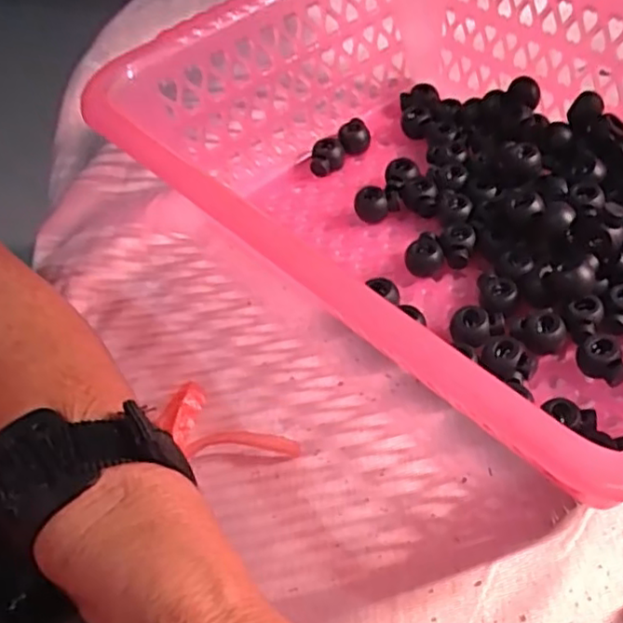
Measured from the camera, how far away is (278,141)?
0.381 meters

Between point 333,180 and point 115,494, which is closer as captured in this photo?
point 115,494

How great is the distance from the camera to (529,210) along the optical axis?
0.939 feet

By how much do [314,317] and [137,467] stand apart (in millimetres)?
124

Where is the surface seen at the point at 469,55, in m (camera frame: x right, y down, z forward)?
(0.092, -0.142, 0.379)

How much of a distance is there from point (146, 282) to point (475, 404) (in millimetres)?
217

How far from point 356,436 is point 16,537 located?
12.2 centimetres

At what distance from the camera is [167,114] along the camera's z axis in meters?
0.340

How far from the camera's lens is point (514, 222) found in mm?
289

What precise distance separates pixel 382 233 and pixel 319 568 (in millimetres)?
173

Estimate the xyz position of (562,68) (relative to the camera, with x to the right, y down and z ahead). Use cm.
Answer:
(12.9, -12.3, 33.2)

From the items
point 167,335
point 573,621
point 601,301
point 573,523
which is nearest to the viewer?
point 573,621

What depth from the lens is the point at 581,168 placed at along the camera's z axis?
0.985 feet

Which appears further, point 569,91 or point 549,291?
point 569,91

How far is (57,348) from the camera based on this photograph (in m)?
0.241

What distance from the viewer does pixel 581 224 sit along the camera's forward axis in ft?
0.890

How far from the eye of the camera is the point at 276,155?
0.382 metres

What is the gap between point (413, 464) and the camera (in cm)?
24.6

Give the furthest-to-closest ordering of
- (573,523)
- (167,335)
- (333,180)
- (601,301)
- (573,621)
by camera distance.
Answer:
(333,180), (167,335), (601,301), (573,523), (573,621)

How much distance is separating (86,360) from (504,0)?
10.74 inches

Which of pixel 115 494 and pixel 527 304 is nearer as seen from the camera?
pixel 115 494

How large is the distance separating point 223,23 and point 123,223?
0.351 ft

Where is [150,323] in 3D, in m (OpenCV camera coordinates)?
(-0.073, 0.008, 0.322)
